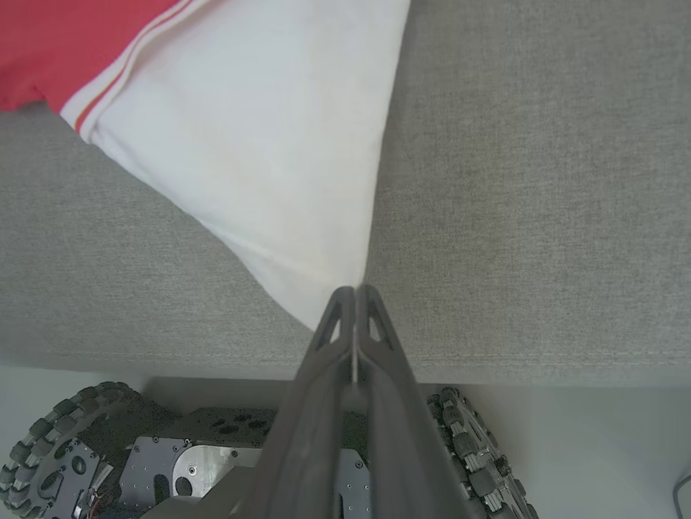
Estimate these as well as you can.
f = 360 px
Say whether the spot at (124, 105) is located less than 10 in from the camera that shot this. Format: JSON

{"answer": true}

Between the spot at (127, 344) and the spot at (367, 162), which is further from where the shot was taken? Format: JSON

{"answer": "spot at (127, 344)"}

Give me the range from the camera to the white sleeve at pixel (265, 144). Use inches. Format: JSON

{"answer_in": 6.2}

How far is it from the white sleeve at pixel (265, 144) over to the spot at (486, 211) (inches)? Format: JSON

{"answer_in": 3.8}

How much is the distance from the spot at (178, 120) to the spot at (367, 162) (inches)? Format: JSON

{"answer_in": 3.4}

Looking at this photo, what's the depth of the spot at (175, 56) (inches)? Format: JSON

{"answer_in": 6.3}

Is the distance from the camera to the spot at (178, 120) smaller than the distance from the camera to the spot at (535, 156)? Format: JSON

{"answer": false}

